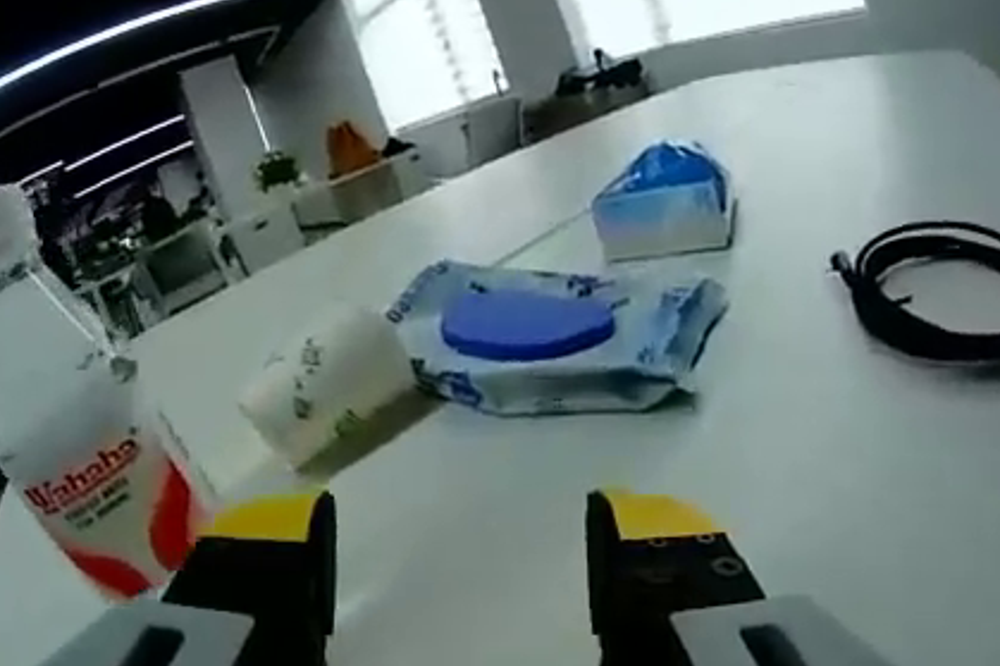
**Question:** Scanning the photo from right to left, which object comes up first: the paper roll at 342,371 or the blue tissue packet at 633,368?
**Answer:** The blue tissue packet.

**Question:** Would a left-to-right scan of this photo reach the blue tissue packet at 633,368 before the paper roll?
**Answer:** No.

